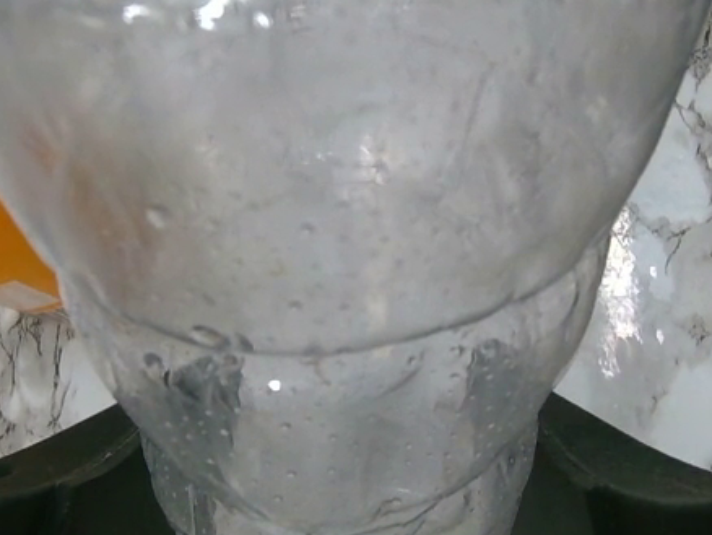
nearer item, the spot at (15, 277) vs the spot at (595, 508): The spot at (595, 508).
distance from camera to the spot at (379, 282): 0.050m.
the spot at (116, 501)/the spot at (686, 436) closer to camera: The spot at (116, 501).
